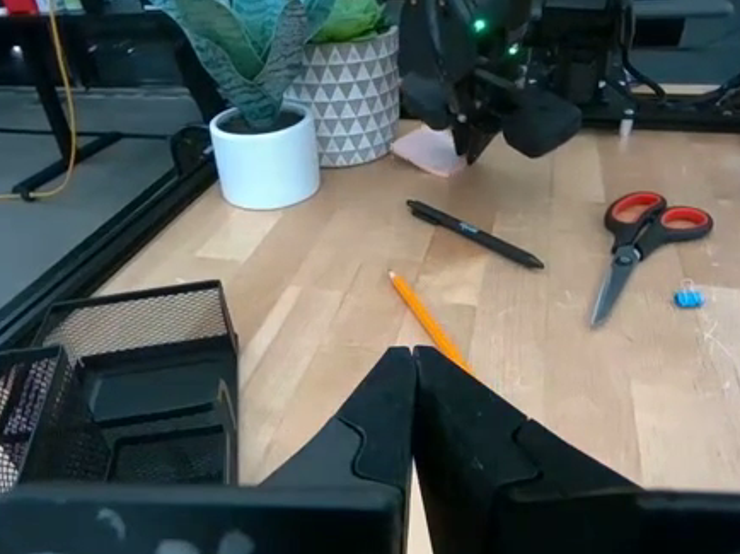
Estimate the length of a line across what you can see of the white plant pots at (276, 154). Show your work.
Real span ~ 9.7 cm
Opposite edges: (217, 166), (317, 146)
Span in the image = sqrt((317 - 217)**2 + (166 - 146)**2) = 102 px
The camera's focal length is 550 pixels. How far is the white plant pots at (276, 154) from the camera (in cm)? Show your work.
Distance = focal length * real span / span in the image = 550 * 9.7 / 102 = 52.3 cm
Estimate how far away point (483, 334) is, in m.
0.36
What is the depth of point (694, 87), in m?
0.68
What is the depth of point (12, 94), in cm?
399.2
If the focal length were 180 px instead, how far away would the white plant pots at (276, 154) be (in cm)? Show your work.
Distance = focal length * real span / span in the image = 180 * 9.7 / 102 = 17.1 cm
